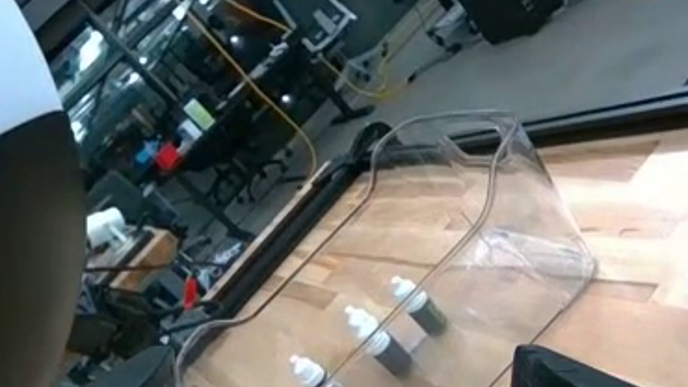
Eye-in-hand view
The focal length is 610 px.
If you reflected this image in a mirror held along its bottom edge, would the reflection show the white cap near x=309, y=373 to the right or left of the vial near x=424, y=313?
left
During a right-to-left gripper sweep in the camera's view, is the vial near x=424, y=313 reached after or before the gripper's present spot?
before
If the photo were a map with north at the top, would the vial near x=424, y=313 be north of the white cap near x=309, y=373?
yes
